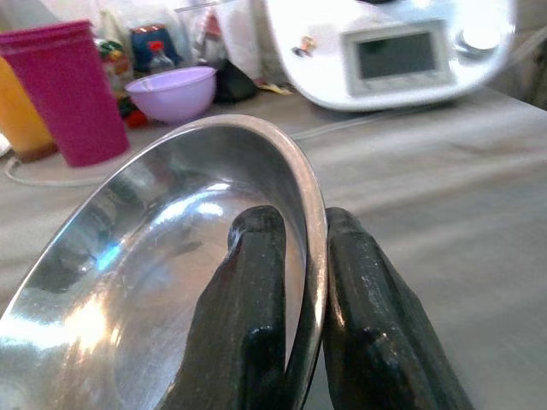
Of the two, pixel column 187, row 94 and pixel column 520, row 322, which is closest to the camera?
pixel column 520, row 322

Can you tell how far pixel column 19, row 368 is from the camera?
14.5 cm

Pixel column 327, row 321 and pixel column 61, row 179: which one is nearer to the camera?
pixel column 327, row 321

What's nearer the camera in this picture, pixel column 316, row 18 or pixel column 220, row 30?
pixel column 316, row 18

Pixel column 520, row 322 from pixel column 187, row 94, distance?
45.3 cm

